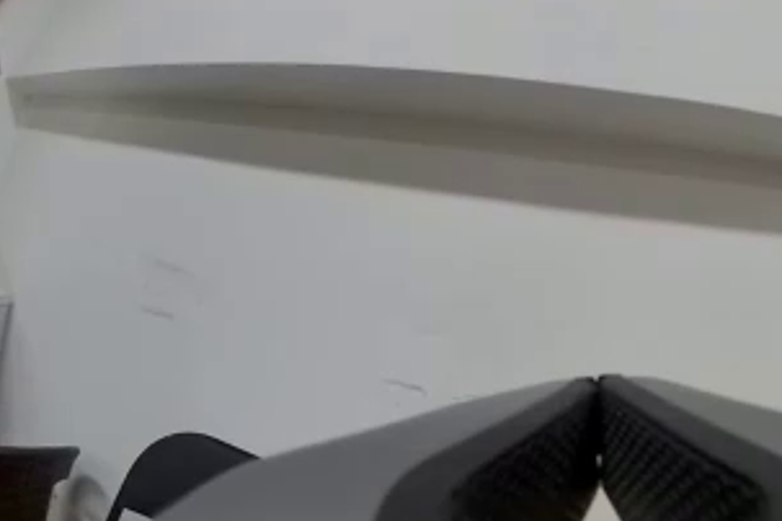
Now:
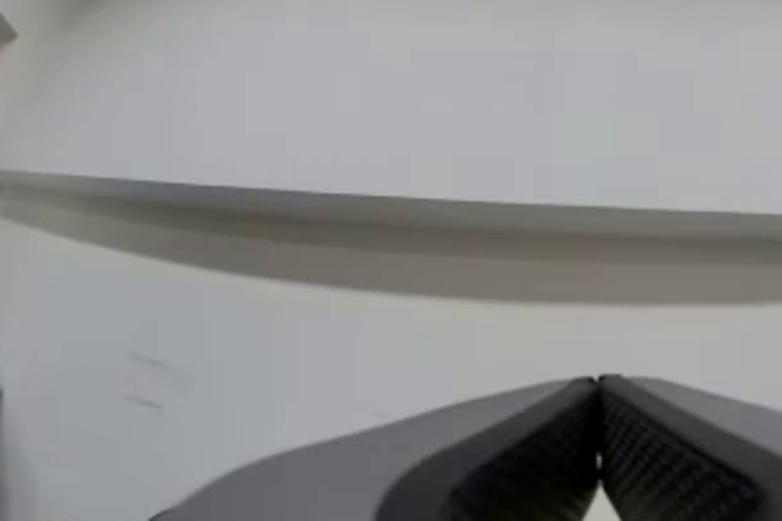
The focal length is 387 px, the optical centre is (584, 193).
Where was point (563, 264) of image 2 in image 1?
[655, 177]
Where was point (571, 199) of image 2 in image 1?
[681, 95]
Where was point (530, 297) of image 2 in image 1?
[616, 210]
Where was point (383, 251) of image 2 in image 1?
[447, 148]
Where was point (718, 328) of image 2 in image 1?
out of view
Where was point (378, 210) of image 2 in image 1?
[448, 96]
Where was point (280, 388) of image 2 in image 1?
[315, 296]
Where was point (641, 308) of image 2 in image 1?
[739, 234]
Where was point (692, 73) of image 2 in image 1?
out of view
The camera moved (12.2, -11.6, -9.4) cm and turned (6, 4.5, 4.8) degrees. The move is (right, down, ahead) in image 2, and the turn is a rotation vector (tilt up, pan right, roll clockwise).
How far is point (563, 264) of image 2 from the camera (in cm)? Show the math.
Match in image 1: (655, 177)
Lens distortion: small
With the camera's turn undone = (655, 177) rotated by (-6, -4.5, -4.8) degrees = (624, 213)
Parallax in x = 624 - 563 = 61 px
Pixels from centre = 624 - 584 = 40 px
Depth = (focal length · move right - pixels from centre · move ahead) / parallax = (387 · 12.2 - 40 · (-9.4)) / 61 = (4721.4 - (-376)) / 61 = 5097.4 / 61 = 83.6 cm
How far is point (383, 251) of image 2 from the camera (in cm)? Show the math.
Match in image 1: (447, 148)
Lens distortion: too large to triangulate
Depth by eye ≈ 80.2 cm
